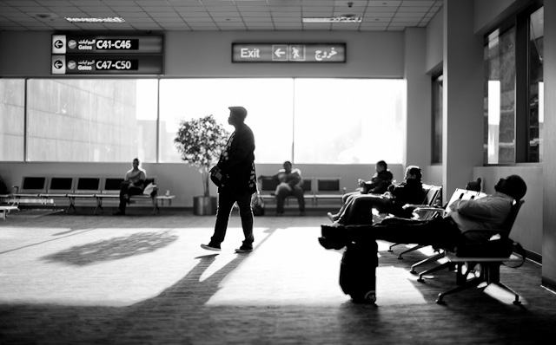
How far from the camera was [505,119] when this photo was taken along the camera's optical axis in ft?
27.4

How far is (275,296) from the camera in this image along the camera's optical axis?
4.64 metres

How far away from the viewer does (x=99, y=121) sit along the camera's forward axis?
15.1 m

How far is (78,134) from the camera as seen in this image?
1496 cm

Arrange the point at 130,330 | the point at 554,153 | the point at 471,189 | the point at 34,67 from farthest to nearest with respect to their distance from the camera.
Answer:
1. the point at 34,67
2. the point at 471,189
3. the point at 554,153
4. the point at 130,330

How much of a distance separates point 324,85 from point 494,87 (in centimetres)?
608

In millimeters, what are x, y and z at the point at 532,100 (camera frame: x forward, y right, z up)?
(7453, 3081, 880)

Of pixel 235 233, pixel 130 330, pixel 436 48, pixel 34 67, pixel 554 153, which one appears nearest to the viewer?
pixel 130 330

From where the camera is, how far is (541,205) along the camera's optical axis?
256 inches

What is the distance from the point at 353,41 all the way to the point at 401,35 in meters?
1.11

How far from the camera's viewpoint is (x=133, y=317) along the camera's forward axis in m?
3.91

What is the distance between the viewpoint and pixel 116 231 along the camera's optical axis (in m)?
9.46

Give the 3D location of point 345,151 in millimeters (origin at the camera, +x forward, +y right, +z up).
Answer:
(14688, 1609, 509)

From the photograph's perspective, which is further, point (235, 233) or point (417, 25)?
point (417, 25)

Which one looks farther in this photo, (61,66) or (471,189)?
(61,66)

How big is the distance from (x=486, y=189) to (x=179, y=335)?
19.9 feet

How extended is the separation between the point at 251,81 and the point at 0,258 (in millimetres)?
8963

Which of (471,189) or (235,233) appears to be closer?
(471,189)

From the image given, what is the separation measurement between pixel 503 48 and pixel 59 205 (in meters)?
10.5

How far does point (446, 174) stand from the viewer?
928cm

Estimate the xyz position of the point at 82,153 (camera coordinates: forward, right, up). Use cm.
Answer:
(1487, -474, 45)

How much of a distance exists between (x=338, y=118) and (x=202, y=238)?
23.4ft

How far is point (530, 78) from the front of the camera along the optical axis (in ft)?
24.7
